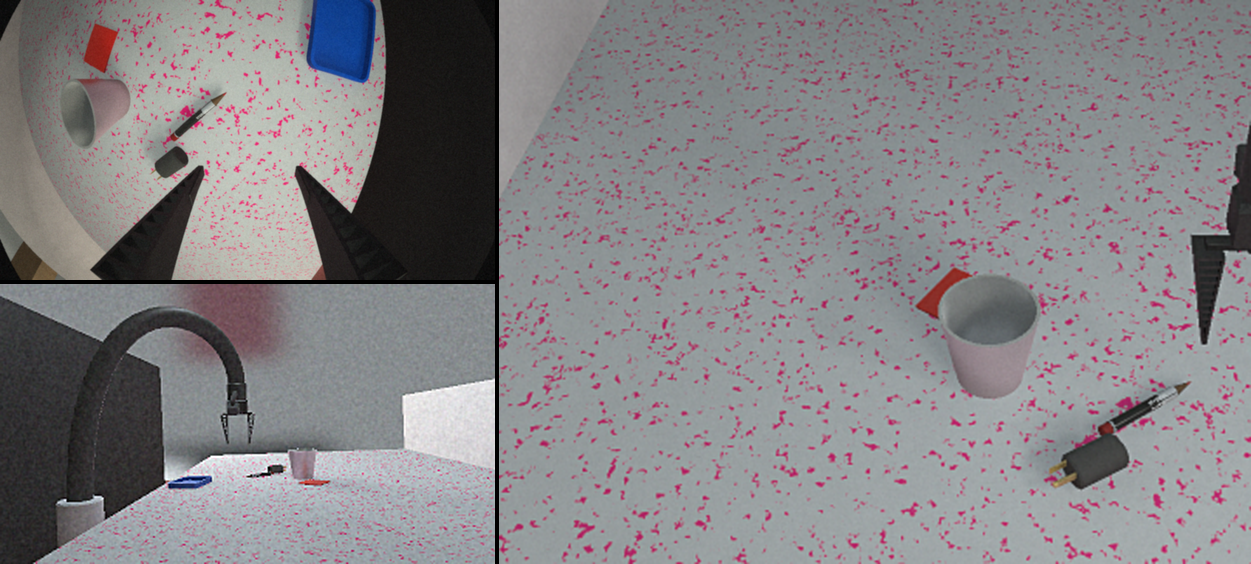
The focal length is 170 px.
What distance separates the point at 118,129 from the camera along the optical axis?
0.201 meters

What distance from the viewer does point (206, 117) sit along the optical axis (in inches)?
7.71

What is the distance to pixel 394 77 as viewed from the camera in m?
0.332

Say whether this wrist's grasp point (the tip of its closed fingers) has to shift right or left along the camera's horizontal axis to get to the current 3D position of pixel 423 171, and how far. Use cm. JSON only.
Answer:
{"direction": "right", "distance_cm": 46.0}

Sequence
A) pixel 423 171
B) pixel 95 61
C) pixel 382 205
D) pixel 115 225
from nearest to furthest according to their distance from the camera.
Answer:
pixel 95 61 → pixel 423 171 → pixel 115 225 → pixel 382 205

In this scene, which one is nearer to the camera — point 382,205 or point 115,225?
point 115,225

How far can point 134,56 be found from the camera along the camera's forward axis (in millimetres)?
160

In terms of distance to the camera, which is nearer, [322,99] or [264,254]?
[322,99]

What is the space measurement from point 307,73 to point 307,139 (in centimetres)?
8.5

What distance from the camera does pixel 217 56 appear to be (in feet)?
0.547

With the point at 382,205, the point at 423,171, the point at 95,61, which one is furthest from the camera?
the point at 382,205

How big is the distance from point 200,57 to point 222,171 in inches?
5.98

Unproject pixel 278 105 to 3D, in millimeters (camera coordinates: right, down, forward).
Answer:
(36, -40, 191)

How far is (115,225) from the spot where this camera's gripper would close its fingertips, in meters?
0.480

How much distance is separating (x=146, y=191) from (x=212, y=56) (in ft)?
0.812

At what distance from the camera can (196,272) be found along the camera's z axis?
1.340 feet

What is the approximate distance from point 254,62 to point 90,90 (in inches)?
7.04

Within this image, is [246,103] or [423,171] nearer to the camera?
[246,103]

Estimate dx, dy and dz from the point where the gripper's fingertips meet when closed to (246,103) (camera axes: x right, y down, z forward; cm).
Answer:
(-0.2, -6.3, 8.0)

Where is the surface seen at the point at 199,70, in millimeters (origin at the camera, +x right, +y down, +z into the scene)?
(-54, -80, 173)

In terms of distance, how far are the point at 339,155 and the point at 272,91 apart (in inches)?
5.42

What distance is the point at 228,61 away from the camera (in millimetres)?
169

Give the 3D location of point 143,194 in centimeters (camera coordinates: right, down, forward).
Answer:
(-19.3, 10.1, 25.4)

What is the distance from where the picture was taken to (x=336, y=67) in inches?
6.55

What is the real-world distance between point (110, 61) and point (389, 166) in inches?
28.65

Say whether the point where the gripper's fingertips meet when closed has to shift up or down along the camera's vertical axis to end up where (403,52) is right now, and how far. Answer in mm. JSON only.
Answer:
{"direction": "up", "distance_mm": 265}

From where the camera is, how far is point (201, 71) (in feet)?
0.567
